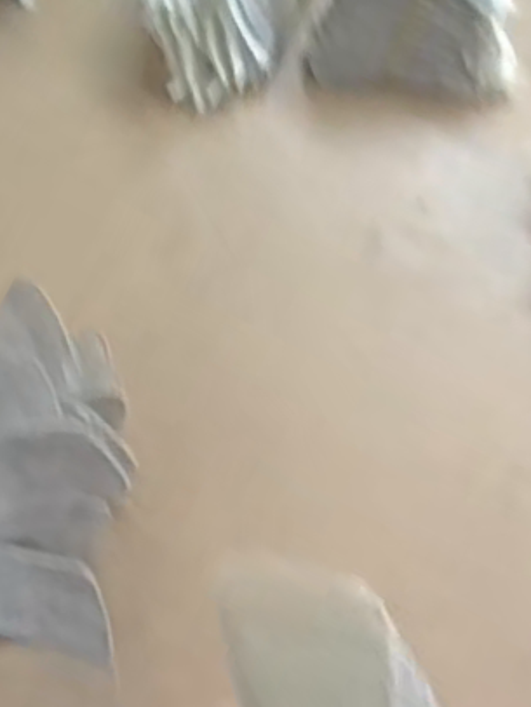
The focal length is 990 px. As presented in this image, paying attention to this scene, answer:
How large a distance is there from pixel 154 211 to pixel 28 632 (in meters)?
0.209

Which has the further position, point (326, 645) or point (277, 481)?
point (277, 481)

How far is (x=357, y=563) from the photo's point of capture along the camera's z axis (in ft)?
1.419

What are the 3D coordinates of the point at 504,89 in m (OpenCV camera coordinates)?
(0.125, -0.139, 0.514)

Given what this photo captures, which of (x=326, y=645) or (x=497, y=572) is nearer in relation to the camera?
(x=326, y=645)

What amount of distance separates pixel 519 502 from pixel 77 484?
19.3 centimetres

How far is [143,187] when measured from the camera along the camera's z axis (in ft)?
1.650

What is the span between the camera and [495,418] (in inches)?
18.00

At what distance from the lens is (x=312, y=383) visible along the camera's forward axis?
0.464m

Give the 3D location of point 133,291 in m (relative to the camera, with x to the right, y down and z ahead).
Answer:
(-0.064, -0.030, 0.479)

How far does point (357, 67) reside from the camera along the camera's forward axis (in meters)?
0.511

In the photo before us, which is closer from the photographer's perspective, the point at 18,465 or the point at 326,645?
the point at 326,645

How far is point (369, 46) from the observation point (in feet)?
1.640

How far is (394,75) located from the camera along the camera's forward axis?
0.510 meters

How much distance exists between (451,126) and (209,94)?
0.419 feet

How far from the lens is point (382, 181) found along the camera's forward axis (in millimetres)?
500

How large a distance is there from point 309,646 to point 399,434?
21.8 centimetres

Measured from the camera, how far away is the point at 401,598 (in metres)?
0.429

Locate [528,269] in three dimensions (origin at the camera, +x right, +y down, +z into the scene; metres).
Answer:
(0.127, -0.041, 0.479)

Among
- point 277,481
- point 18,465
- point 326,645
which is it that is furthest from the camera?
point 277,481

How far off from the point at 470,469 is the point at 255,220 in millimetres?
159

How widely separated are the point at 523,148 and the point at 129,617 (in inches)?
11.73

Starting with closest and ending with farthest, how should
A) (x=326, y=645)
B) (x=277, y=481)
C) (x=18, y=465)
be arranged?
(x=326, y=645)
(x=18, y=465)
(x=277, y=481)
